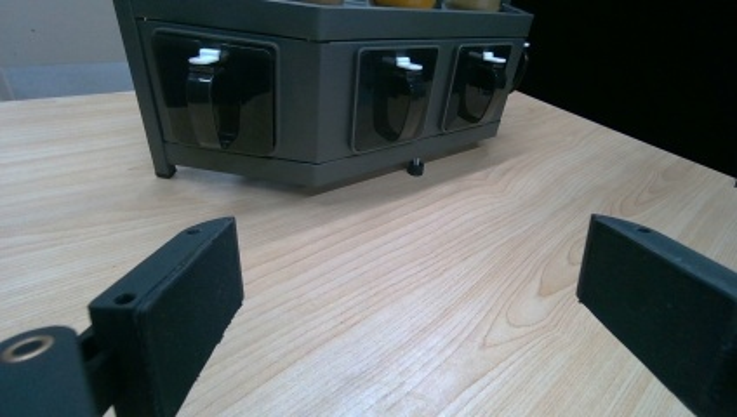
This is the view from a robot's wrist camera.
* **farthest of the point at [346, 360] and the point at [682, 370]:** point at [346, 360]
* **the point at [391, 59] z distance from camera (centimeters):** 29
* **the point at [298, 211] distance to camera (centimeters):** 32
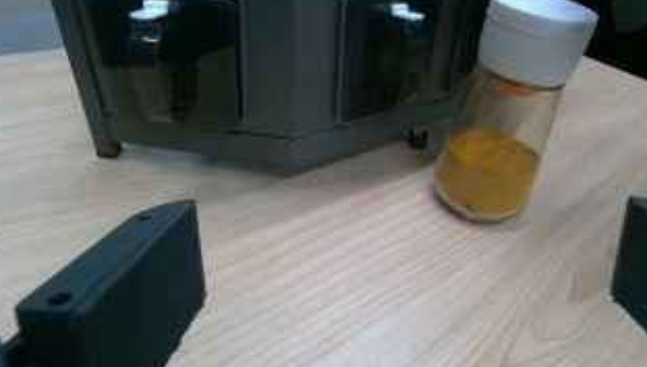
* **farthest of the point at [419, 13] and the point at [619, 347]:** point at [419, 13]
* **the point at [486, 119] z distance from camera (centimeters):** 26
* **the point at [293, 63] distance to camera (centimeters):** 26
